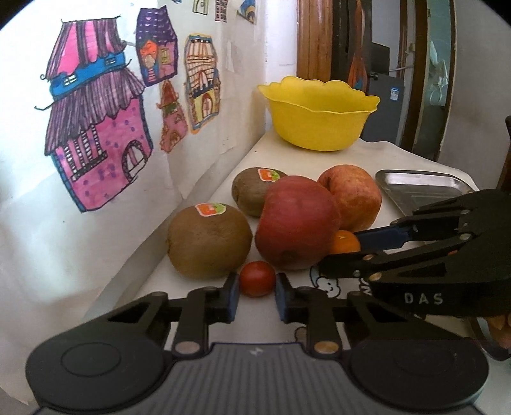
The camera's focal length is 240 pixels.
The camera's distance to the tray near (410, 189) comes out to 29.9 cm.
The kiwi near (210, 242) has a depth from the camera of 15.5 cm.
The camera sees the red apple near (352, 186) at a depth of 18.7 cm.
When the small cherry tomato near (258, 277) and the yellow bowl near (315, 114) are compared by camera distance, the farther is the yellow bowl.
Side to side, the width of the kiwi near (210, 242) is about 6.1 cm.
